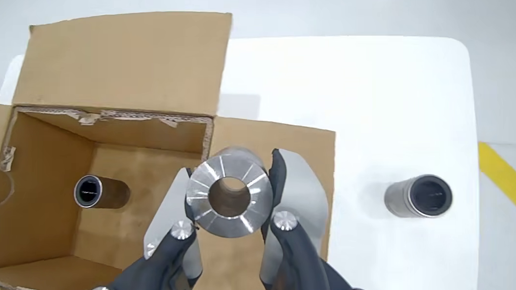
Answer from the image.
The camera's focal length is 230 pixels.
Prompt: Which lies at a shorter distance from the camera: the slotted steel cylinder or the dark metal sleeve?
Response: The slotted steel cylinder, it seems.

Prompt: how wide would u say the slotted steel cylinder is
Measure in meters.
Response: My estimate is 0.034 m.

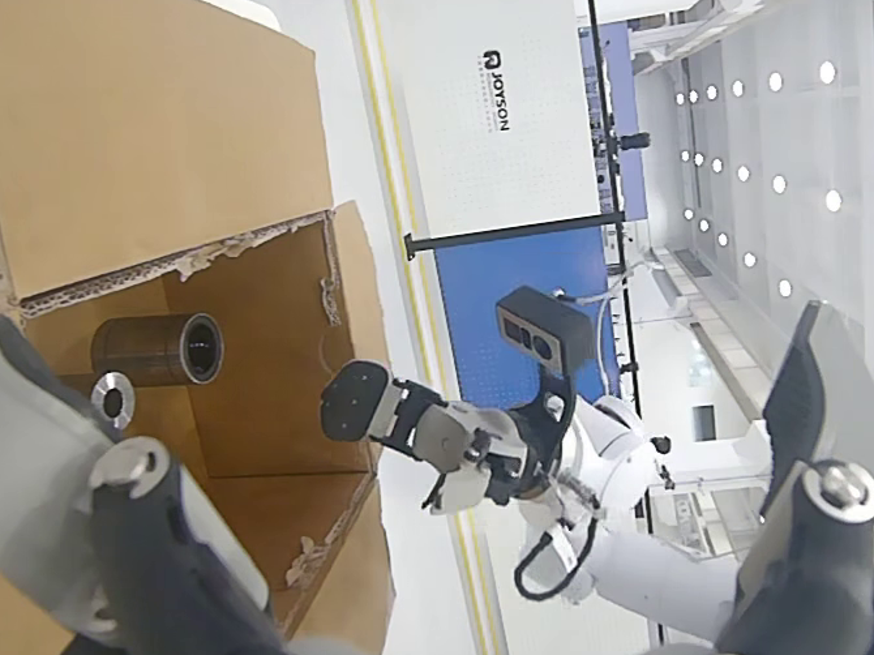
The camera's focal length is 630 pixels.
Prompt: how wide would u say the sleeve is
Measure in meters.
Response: My estimate is 0.052 m.

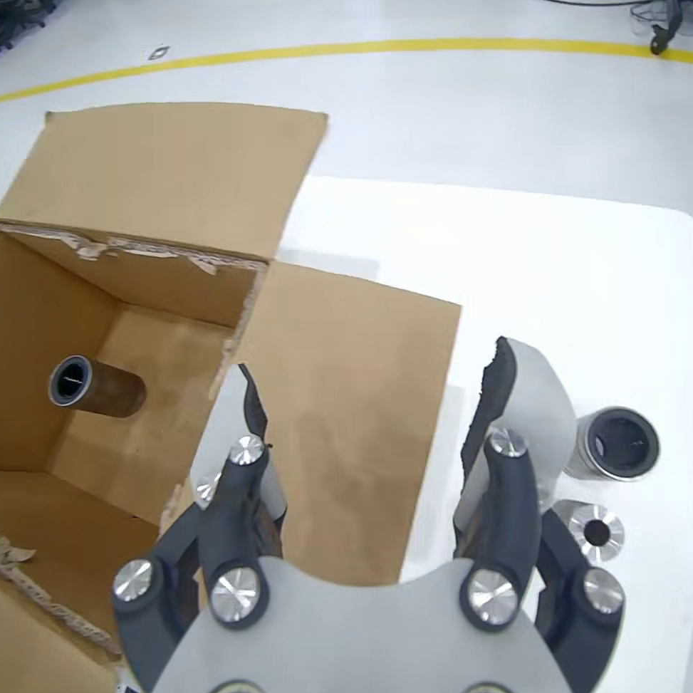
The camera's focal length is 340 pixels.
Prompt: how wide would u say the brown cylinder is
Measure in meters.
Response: My estimate is 0.049 m.

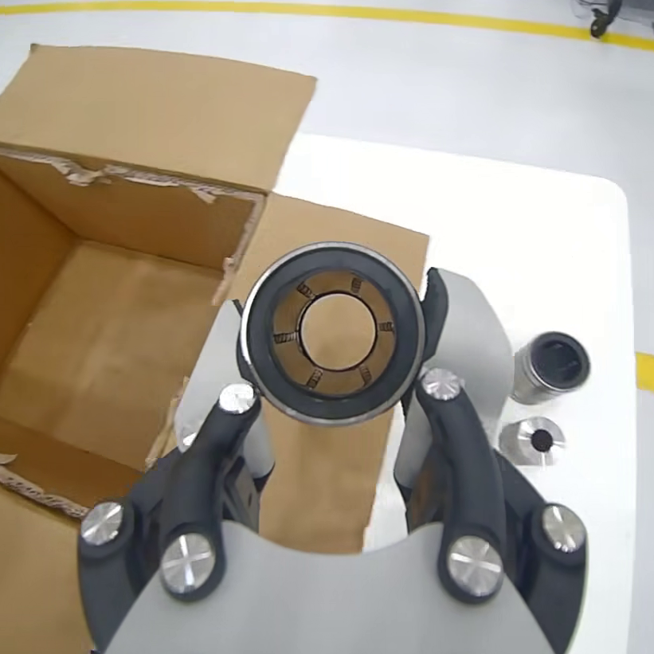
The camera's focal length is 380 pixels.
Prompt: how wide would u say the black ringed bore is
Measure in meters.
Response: My estimate is 0.047 m.

